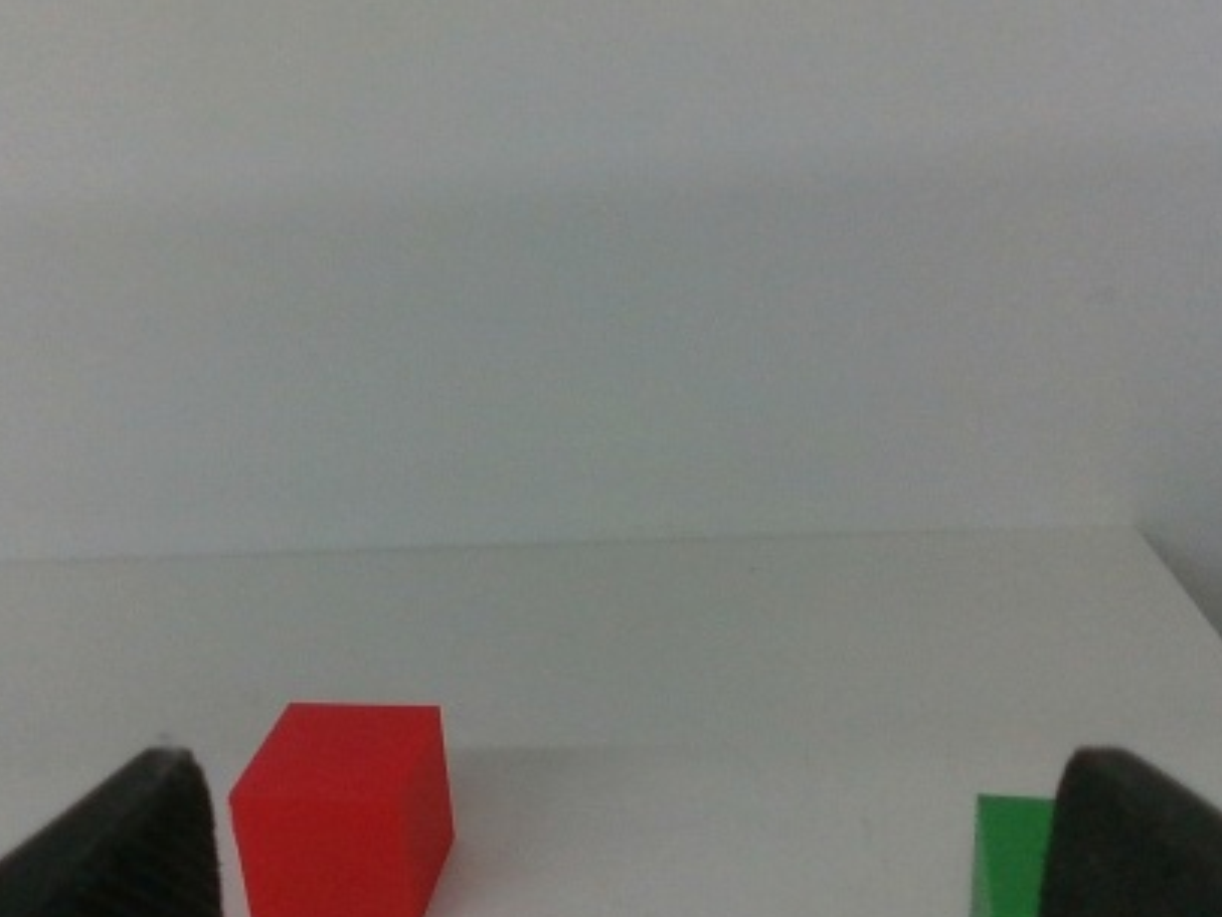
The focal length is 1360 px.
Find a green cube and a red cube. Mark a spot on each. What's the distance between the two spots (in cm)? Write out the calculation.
Green cube: pixel (1012, 818), depth ~ 34.9 cm
Red cube: pixel (339, 794), depth ~ 38.7 cm
Gap across the image ~ 17.8 cm
Depth gap = 38.7 - 34.9 = 3.8 cm
Total distance = sqrt(gap across the image**2 + depth gap**2) = sqrt(17.8**2 + 3.8**2) = 18.2 cm
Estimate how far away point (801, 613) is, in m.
0.56
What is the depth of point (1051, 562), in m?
0.60
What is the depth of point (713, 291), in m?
0.60
